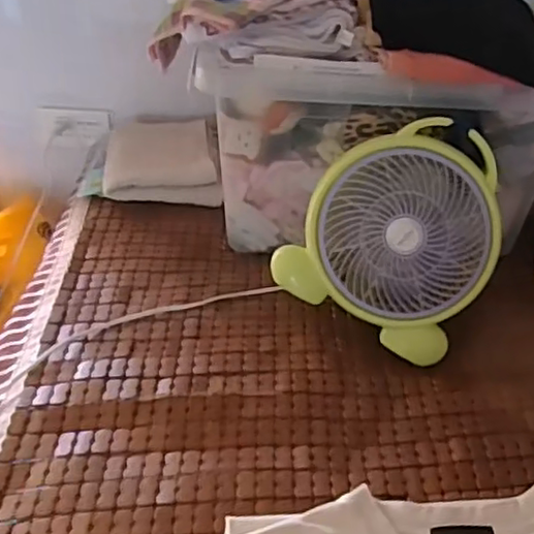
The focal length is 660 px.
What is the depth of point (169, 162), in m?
1.004
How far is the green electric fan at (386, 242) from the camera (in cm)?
74.1
